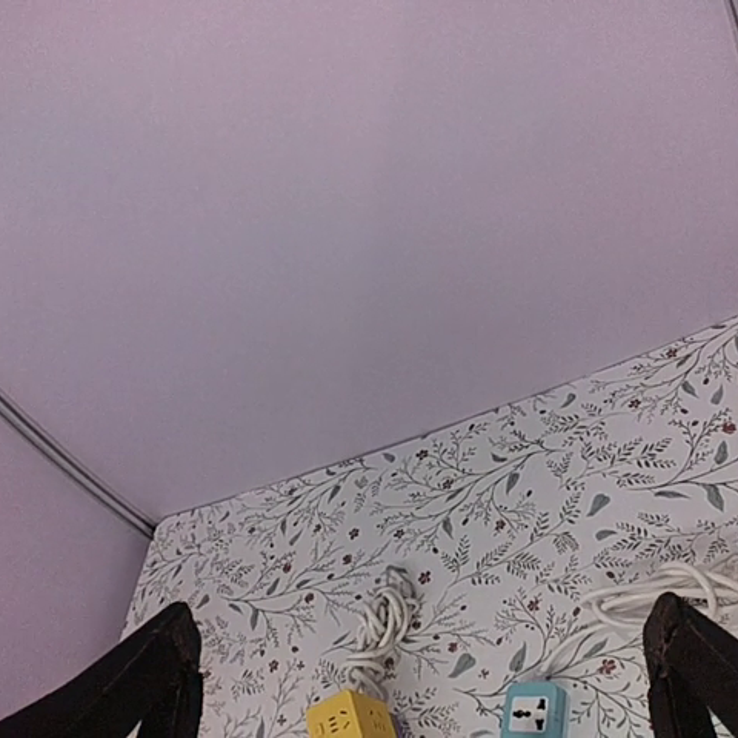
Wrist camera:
Euclidean distance to the yellow cube from fingertips (centimeters): 40.8
hand lateral shift for the plug at (538, 706) (centimeters; count left as positive): -10.8
Image-frame vertical shift to point the fingers at the plug at (538, 706): down
the plug at (538, 706) approach depth from the gripper tips (centimeters): 16.5
